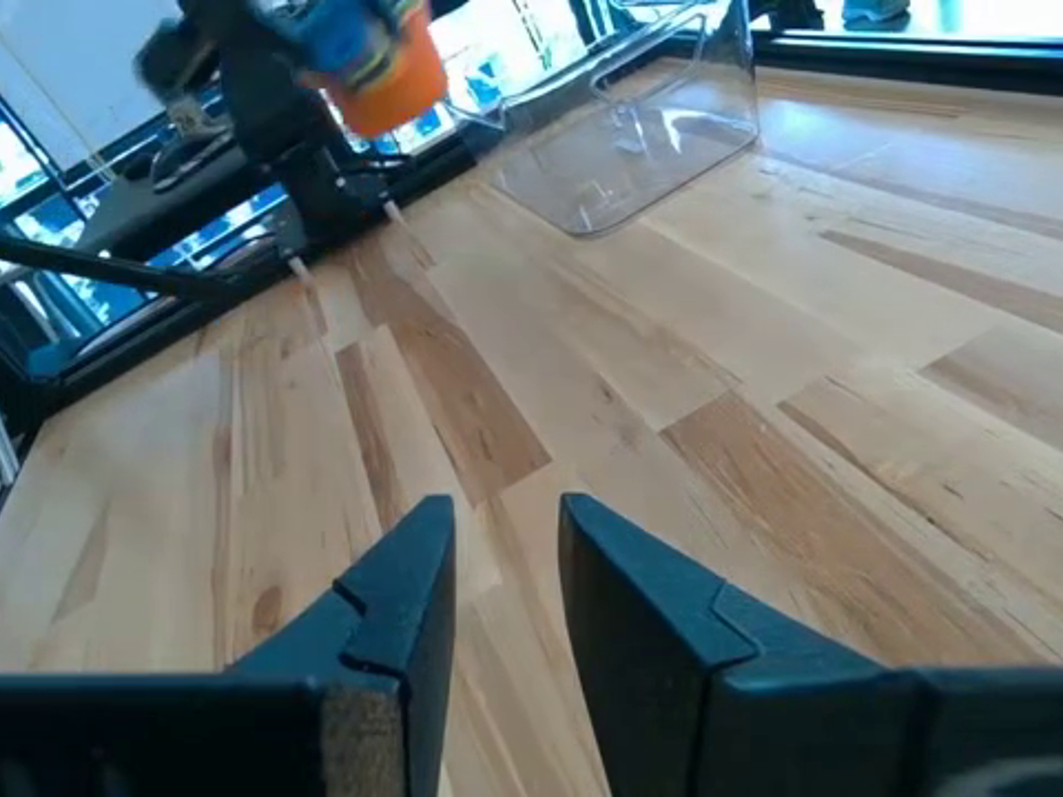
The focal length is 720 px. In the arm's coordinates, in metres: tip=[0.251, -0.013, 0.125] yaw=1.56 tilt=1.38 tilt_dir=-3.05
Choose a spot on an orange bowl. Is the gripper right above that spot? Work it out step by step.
Orange bowl: pixel (401, 91)
Going straight down, the gripper lands: below the image
Error right in the image ≈ -0.031 m
Error up in the image ≈ 0.336 m
Image right, in the arm's axes = (cos(yaw), sin(yaw)) = (cos(1.56), sin(1.56)) = (0.011, 1.000)
Image up, in the arm's axes = (-sin(yaw), cos(yaw)) = (-1.000, 0.011)
Move = error right * image right + error up * image up = -0.031 * (0.011, 1.000) + 0.336 * (-1.000, 0.011) = (-0.336, -0.027) m
New position = tip + move = (0.251, -0.013) + (-0.336, -0.027) = (-0.085, -0.040) m
Length of the move = sqrt((-0.336)^2 + (-0.027)^2) = 0.337 m
Lined up (within 0.02 m)? 0.337 >= 0.02, so no
